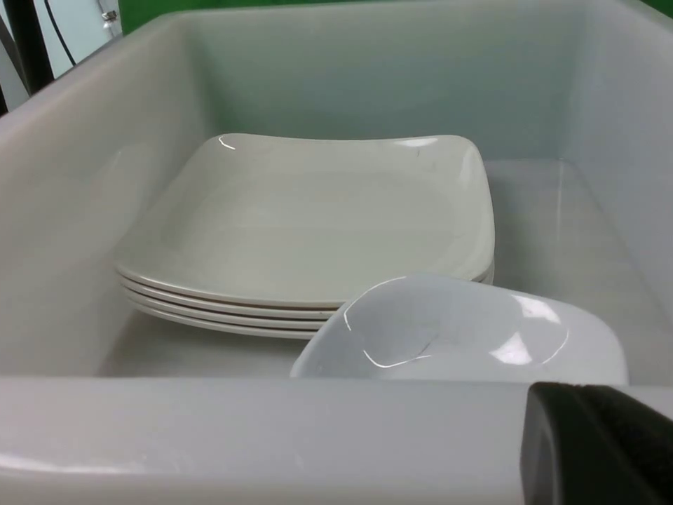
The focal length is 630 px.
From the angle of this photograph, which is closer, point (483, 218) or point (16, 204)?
point (16, 204)

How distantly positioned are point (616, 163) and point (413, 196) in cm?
15.2

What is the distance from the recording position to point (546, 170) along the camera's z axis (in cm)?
57.0

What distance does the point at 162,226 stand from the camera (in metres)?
0.444

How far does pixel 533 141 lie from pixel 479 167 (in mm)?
125

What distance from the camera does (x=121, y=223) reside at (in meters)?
0.413

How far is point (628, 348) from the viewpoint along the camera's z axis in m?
0.358

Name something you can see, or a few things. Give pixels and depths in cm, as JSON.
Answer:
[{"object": "dish", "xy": [463, 330], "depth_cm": 29.2}]

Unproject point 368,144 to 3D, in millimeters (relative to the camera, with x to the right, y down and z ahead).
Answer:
(27, -90, 528)

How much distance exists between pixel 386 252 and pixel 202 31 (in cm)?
28.2

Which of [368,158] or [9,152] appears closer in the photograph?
[9,152]

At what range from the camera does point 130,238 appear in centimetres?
41.8

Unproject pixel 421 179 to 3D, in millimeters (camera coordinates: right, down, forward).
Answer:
(67, -57, 498)

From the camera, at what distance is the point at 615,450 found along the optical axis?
89mm

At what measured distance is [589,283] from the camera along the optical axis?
41.6 cm

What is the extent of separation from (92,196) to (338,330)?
195 millimetres

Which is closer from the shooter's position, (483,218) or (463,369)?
(463,369)

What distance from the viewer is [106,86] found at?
0.413 m
